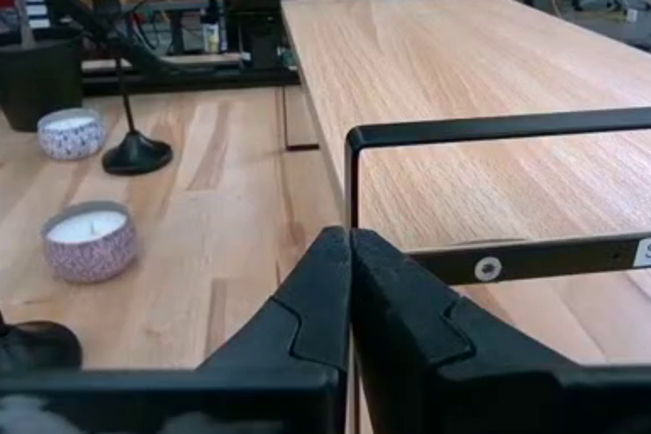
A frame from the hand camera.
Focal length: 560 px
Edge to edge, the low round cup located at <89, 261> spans 5.9 cm.
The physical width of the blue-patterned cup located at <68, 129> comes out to 6.2 cm.
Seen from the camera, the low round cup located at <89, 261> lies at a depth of 36.7 cm.
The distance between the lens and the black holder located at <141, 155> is 53.2 cm.
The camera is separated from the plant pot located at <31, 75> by 59.0 cm.
